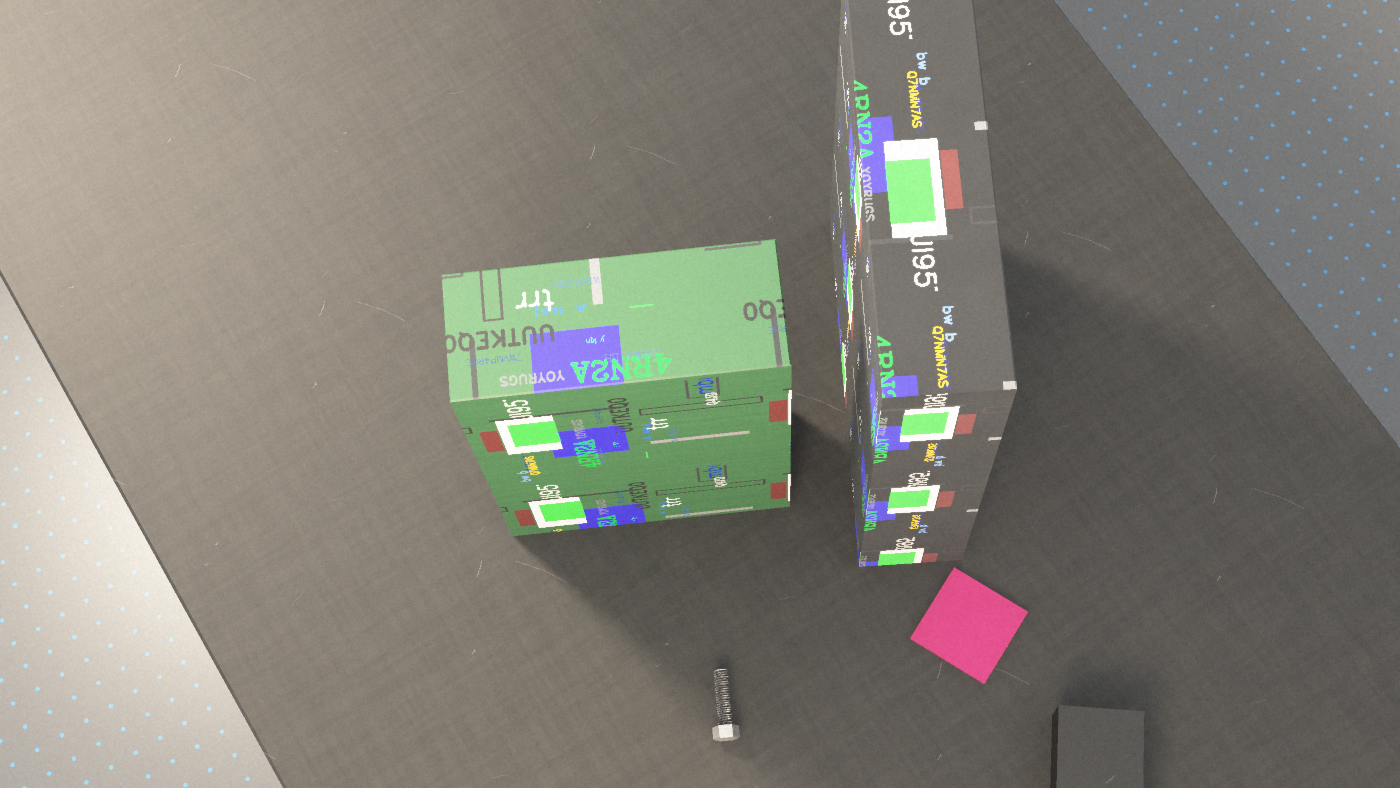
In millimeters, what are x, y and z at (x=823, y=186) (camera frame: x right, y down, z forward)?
(72, -122, 1249)

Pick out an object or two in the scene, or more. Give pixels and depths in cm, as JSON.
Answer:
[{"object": "bolt", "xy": [724, 709], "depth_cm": 114.3}, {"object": "box", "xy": [625, 385], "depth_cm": 96.6}]

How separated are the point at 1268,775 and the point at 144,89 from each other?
76.1cm

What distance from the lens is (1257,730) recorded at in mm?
1138

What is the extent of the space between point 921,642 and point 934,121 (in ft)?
1.108

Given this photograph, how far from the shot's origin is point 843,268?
44.50 inches

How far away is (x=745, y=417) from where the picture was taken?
1.028 metres

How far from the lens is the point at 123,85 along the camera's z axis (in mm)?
1287

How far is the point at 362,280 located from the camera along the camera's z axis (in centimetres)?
124.1

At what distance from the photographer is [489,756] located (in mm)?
1149

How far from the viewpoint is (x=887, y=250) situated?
0.918m

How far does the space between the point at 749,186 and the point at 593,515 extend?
22.5cm

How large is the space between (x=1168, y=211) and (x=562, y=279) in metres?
0.425

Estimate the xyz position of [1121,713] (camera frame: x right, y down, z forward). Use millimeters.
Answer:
(221, 167, 1115)

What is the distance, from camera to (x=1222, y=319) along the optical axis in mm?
1214

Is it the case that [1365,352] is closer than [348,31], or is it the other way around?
[348,31]

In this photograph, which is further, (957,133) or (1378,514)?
(1378,514)
